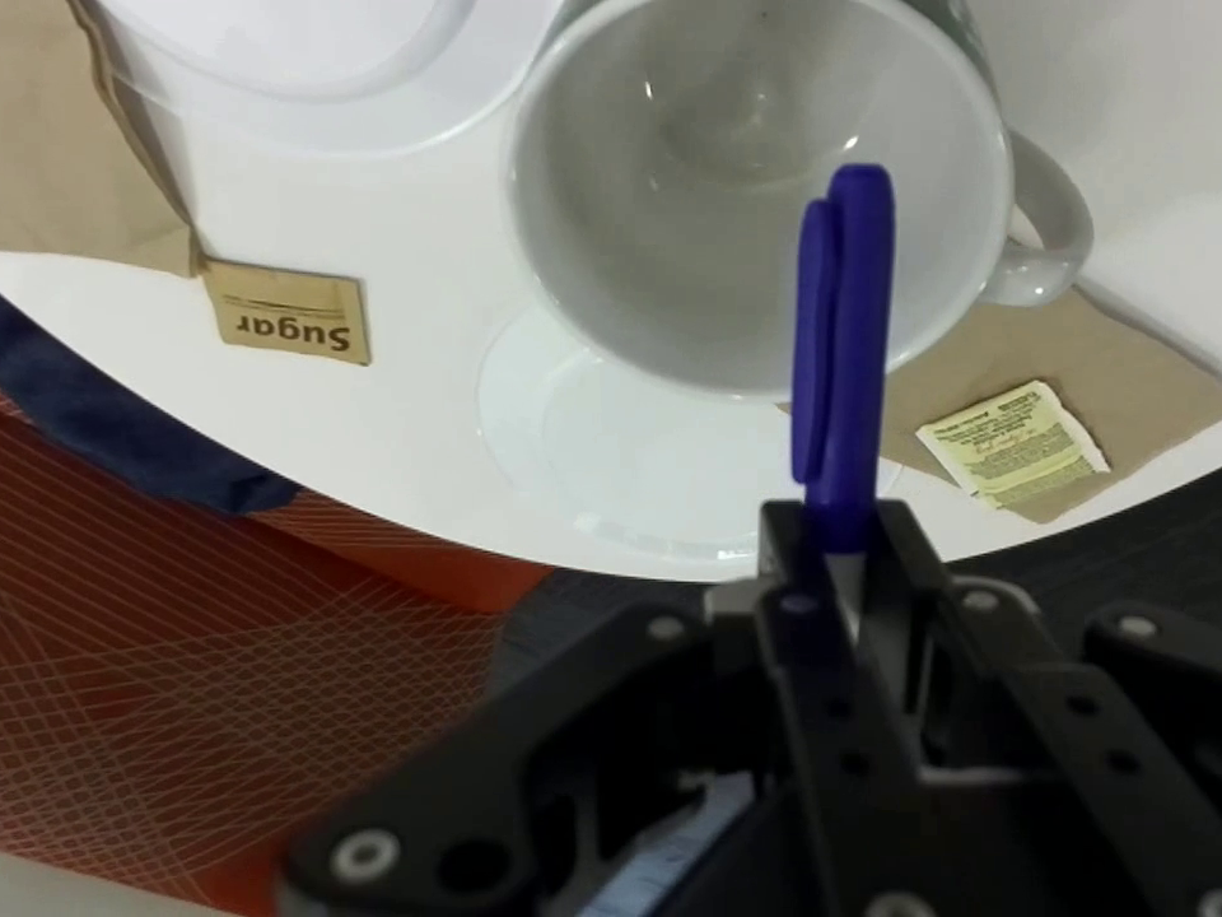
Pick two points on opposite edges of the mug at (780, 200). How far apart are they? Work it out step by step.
Physical span: about 15.5 cm
Edge pixels: (507, 200), (1082, 200)
Span in the image = 1082 - 507 = 575 px
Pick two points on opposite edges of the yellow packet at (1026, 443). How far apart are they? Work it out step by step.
Physical span: about 5.5 cm
Edge pixels: (950, 474), (1079, 422)
Span in the image = sqrt((1079 - 950)^2 + (474 - 422)^2) = 139 px
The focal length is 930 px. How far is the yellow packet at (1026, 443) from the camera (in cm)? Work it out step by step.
Distance from the camera = focal length * physical span / span in the image = 930 * 5.5 / 139 = 36.8 cm
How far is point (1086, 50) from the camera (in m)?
0.269
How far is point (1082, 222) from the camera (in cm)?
24.9
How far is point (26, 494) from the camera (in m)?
0.867
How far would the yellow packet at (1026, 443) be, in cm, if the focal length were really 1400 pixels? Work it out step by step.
Distance from the camera = focal length * physical span / span in the image = 1400 * 5.5 / 139 = 55.4 cm
